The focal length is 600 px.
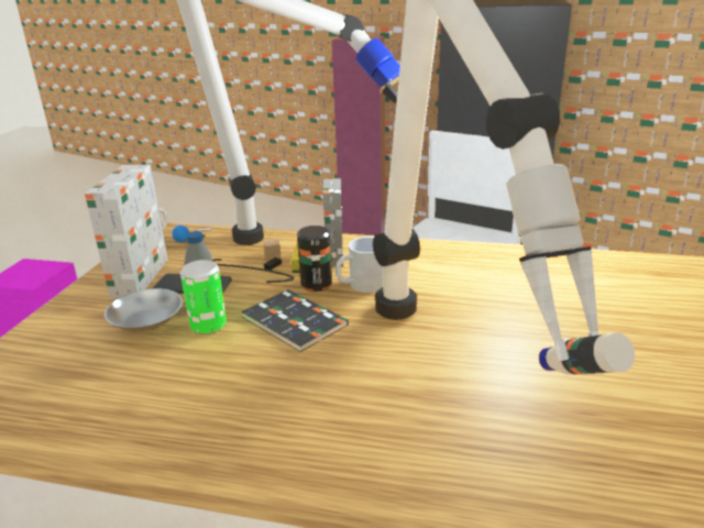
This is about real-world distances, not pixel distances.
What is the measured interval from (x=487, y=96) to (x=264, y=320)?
1.872 feet

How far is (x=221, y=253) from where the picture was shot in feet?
4.562

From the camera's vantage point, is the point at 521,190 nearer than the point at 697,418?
Yes

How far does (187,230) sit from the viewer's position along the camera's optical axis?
4.719ft

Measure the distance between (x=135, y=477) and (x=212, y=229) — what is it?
2.717 ft

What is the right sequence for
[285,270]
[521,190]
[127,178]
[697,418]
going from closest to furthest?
[521,190] < [697,418] < [127,178] < [285,270]

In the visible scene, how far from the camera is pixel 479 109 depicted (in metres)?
2.838

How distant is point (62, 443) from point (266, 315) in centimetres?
40.4

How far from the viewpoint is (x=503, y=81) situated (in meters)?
0.742

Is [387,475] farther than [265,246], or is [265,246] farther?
[265,246]

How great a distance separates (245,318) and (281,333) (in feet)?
0.343

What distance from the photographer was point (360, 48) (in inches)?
56.48

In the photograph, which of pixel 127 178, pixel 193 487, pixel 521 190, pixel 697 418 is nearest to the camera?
pixel 521 190

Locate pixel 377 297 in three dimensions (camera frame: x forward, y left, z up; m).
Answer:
(1.118, -0.048, -0.063)

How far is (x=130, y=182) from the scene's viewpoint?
1172 mm

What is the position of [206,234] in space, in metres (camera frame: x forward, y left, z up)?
(1.491, 0.364, 0.073)

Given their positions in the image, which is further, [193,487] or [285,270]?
[285,270]

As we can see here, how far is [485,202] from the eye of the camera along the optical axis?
98.45 inches

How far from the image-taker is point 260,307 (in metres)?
1.142

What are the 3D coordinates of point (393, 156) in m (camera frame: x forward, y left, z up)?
(0.971, -0.067, 0.173)

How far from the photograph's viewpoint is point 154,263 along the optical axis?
1292mm

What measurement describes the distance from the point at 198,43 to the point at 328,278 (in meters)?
0.549

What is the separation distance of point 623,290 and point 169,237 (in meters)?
1.037
